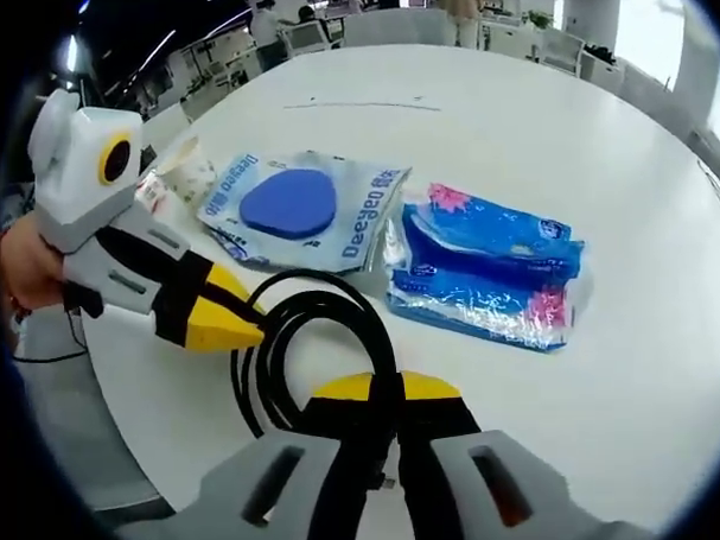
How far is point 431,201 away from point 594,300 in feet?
0.52

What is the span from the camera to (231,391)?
152 mm

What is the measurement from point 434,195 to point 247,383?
0.20 metres

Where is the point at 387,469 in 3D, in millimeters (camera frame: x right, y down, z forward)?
(13, 117, 112)

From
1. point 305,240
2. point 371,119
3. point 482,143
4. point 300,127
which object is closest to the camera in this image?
point 305,240

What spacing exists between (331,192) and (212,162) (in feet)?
0.94

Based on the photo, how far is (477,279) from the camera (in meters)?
0.15

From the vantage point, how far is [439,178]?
0.706 ft

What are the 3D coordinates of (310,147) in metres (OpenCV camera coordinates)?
(-0.065, -0.152, 0.283)

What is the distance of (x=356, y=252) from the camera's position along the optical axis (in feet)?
0.55

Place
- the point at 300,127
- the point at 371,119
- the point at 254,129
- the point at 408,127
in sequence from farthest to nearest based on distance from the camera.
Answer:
the point at 254,129 > the point at 300,127 > the point at 371,119 > the point at 408,127

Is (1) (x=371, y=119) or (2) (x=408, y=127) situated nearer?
(2) (x=408, y=127)

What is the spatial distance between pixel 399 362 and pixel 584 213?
0.22 meters

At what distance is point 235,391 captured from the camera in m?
0.14

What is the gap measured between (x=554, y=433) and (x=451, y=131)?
317 millimetres

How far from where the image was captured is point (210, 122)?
488 millimetres

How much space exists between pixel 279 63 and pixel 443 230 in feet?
12.95

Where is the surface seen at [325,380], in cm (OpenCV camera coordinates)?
(-2.3, 7.0, 14.7)

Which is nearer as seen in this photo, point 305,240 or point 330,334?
point 330,334

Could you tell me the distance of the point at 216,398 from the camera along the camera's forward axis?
0.15m

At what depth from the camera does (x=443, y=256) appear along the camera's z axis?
0.16 metres

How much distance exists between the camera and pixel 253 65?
2.77 m
